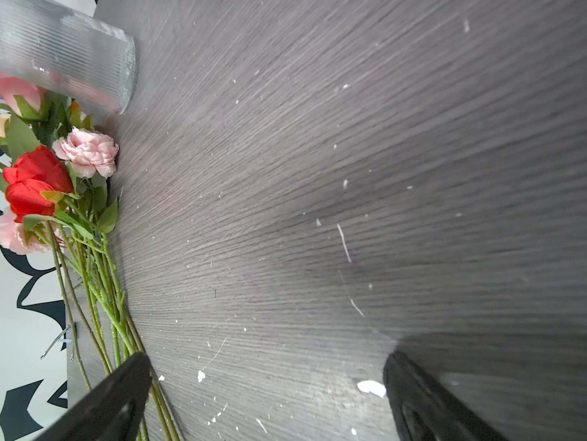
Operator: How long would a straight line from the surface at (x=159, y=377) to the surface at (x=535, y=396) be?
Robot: 0.262 m
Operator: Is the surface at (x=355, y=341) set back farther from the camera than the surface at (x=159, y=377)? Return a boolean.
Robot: false
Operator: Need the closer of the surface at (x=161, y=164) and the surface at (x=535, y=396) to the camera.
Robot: the surface at (x=535, y=396)
